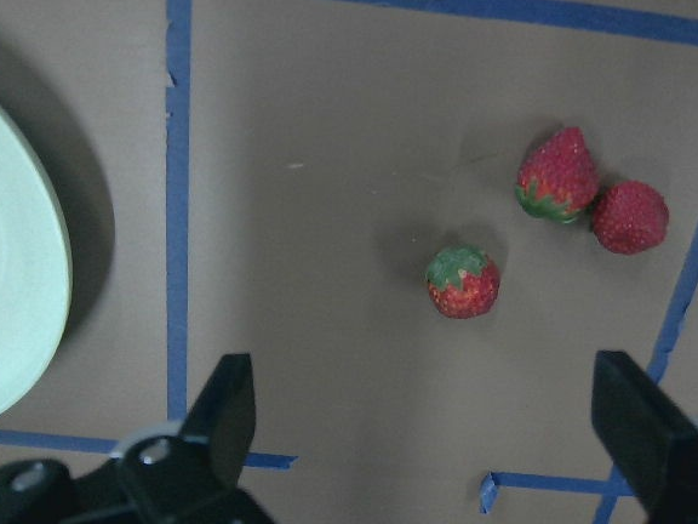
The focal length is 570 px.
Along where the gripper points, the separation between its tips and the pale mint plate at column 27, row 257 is 8.3cm.
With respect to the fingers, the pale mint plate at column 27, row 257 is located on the left.
